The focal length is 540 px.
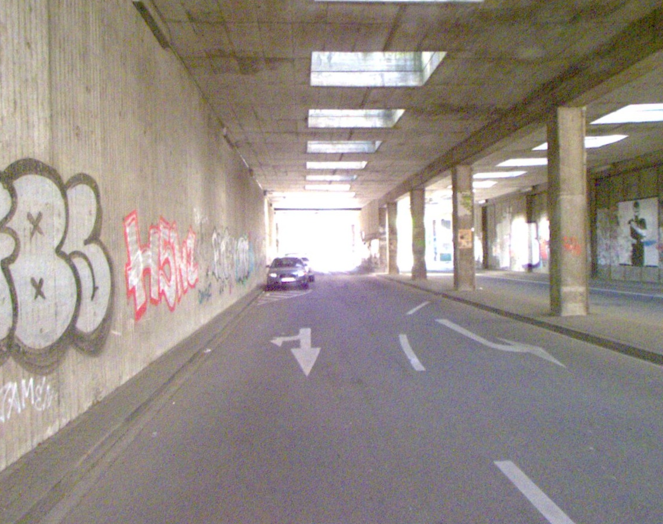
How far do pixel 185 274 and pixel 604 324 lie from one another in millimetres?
7833

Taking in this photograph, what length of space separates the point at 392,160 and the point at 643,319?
10.2 m

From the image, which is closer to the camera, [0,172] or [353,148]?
[0,172]

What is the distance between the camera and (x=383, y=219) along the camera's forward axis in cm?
3543

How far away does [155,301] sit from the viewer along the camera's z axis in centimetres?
761

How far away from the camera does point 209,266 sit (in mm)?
12013

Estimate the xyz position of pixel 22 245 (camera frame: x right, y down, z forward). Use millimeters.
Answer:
(-2358, -122, 3988)

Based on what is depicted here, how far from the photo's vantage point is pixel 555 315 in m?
10.9

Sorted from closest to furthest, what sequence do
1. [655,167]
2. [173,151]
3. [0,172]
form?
1. [0,172]
2. [173,151]
3. [655,167]

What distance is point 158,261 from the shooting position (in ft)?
25.7

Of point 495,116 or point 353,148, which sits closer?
point 495,116

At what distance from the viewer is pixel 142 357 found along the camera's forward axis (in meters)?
6.92

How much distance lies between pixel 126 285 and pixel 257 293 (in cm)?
1471

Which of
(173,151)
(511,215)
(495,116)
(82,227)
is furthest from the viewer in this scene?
(511,215)

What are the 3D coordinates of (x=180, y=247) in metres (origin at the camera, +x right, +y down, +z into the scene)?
(-2.66, -0.25, 9.26)

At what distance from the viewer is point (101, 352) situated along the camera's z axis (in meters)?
5.48

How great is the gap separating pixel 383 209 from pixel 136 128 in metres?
29.2

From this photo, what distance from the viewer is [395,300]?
17.4 meters

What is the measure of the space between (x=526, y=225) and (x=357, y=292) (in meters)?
16.3

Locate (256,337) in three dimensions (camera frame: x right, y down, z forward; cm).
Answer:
(-156, 151, 1086)

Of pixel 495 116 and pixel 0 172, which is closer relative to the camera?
pixel 0 172

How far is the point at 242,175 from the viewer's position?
61.9 ft

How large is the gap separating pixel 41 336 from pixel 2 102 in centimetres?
182
